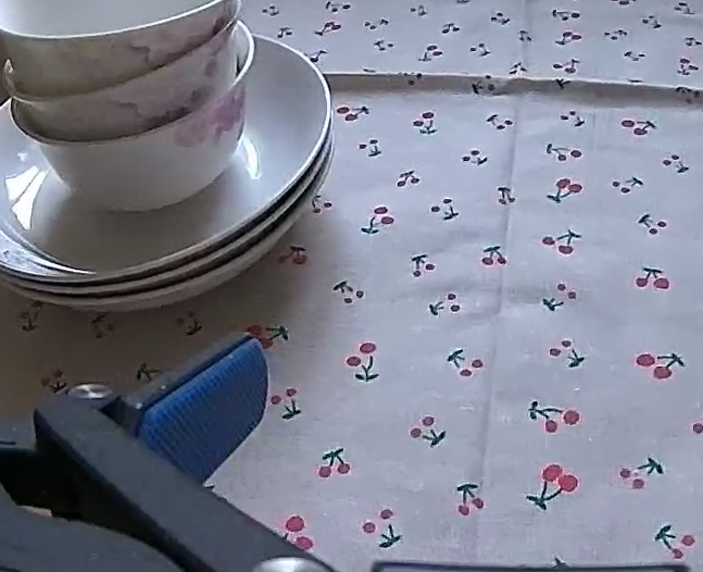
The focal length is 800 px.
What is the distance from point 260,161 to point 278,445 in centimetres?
13.3

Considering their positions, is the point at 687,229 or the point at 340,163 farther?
the point at 340,163

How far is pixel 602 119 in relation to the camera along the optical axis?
0.401 meters

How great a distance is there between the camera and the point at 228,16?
29.5cm

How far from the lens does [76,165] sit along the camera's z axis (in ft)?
1.011

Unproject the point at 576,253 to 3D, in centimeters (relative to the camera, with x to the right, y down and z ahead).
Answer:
(9.5, -1.3, 33.5)

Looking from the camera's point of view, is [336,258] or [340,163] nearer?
[336,258]

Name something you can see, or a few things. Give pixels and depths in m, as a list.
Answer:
- cherry-print tablecloth [667, 197]: 0.353 m

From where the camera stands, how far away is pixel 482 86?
42.9 cm

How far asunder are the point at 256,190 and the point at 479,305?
104mm

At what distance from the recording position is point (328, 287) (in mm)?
338

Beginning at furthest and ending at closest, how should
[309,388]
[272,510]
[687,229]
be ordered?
[687,229] > [309,388] > [272,510]

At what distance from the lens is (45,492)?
9.0cm

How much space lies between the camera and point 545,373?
0.963 ft

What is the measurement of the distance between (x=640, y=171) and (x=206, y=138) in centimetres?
20.3

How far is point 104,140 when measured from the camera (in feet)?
0.969

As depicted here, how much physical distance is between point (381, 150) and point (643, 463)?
0.209m

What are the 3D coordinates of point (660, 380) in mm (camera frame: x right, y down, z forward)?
(112, 37, 284)
